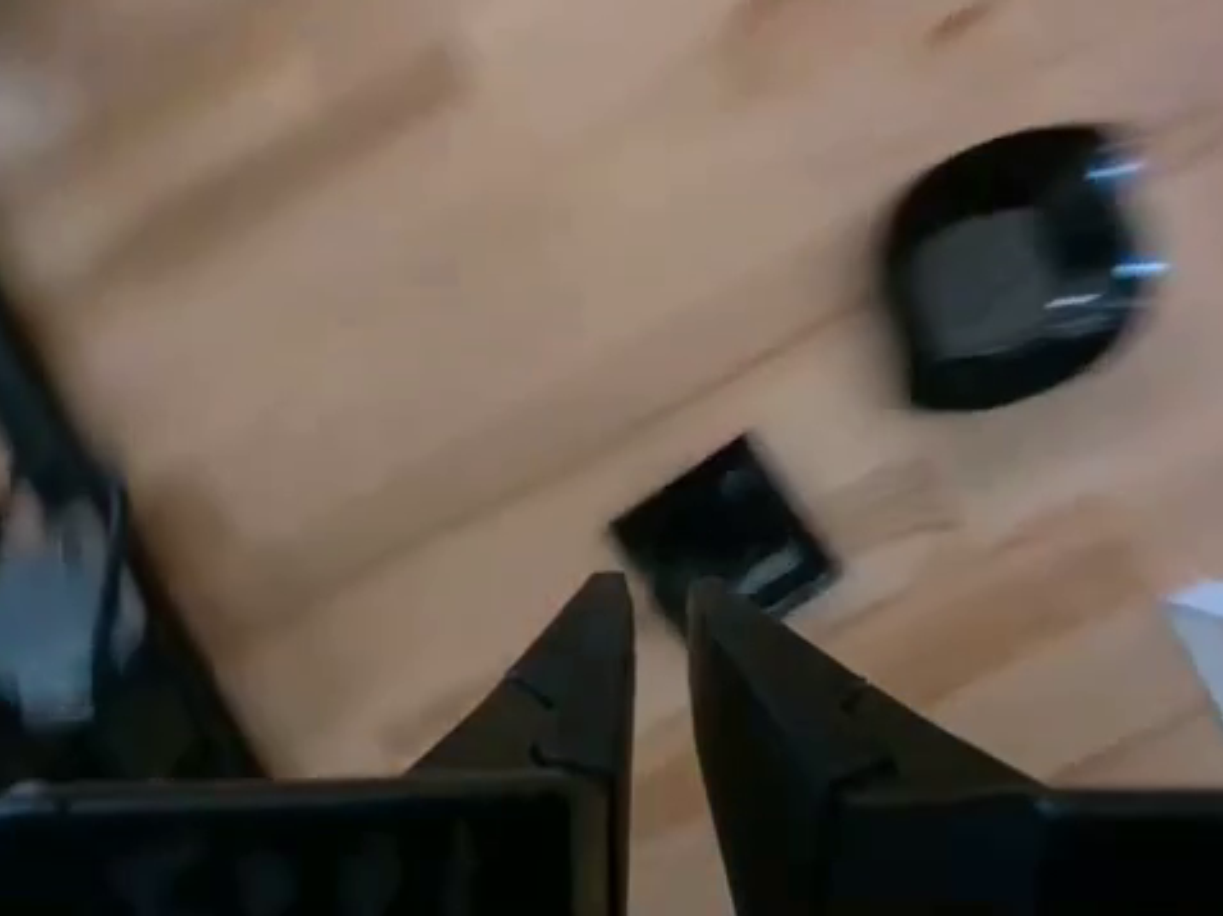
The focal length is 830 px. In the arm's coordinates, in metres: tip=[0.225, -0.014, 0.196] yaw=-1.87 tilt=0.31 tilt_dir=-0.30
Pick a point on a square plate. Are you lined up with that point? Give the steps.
Square plate: pixel (730, 528)
Going straight down, the gripper lands at: (620, 499)
Offset right in the picture ≈ 0.039 m
Offset up in the picture ≈ -0.009 m
Picture right, in the arm's axes = (cos(yaw), sin(yaw)) = (cos(-1.87), sin(-1.87)) = (-0.295, -0.956)
Picture up, in the arm's axes = (-sin(yaw), cos(yaw)) = (0.956, -0.295)
Move = offset right × picture right + offset up × picture up = 0.039 × (-0.295, -0.956) + (-0.009) × (0.956, -0.295) = (-0.020, -0.035) m
Goal = tip + move = (0.225, -0.014) + (-0.020, -0.035) = (0.205, -0.049) m
Length of the move = √((-0.020)² + (-0.035)²) = 0.040 m
Lined up (within 0.02 m)? 0.040 ≥ 0.02, so no
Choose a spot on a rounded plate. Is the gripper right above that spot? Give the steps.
Rounded plate: pixel (1014, 269)
Going straight down, the gripper lands at: (620, 499)
Offset right in the picture ≈ 0.138 m
Offset up in the picture ≈ 0.082 m
Picture right, in the arm's axes = (cos(yaw), sin(yaw)) = (cos(-1.87), sin(-1.87)) = (-0.295, -0.956)
Picture up, in the arm's axes = (-sin(yaw), cos(yaw)) = (0.956, -0.295)
Move = offset right × picture right + offset up × picture up = 0.138 × (-0.295, -0.956) + 0.082 × (0.956, -0.295) = (0.038, -0.156) m
Goal = tip + move = (0.225, -0.014) + (0.038, -0.156) = (0.263, -0.170) m
Length of the move = √(0.038² + (-0.156)²) = 0.161 m
Lined up (within 0.02 m)? 0.161 ≥ 0.02, so no
